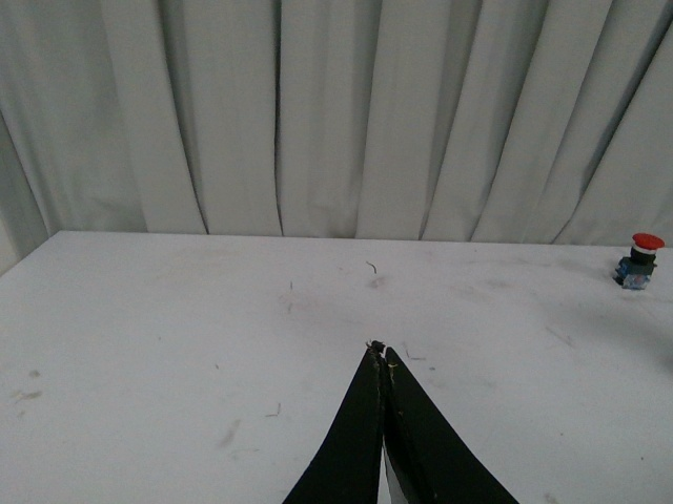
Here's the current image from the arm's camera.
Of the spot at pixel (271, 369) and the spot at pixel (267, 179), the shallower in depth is the spot at pixel (271, 369).
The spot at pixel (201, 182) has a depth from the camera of 63.1 centimeters.
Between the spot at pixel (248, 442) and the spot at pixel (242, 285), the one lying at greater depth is the spot at pixel (242, 285).
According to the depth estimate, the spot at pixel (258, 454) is 35.5 centimeters from the camera.
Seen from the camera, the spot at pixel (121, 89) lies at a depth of 53.5 centimeters.
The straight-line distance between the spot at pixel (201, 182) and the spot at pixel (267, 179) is 10.2 centimeters.
